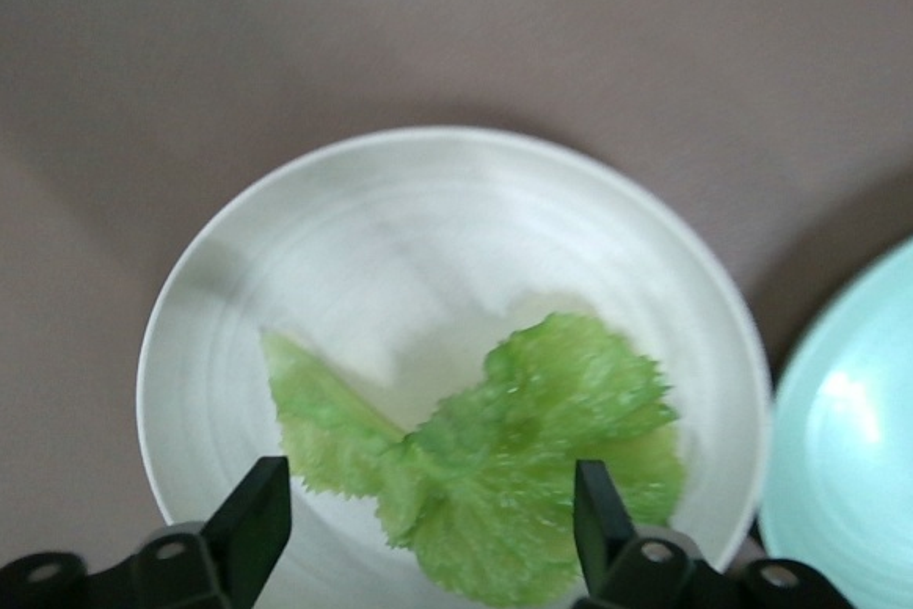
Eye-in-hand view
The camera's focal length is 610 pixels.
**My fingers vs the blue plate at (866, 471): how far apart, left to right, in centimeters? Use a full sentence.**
The lateral move that lines the hand up with the blue plate at (866, 471) is 16.1 cm right.

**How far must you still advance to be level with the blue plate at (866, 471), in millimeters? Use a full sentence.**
The fingertips would come level with the blue plate at (866, 471) after a forward move of 63 mm.

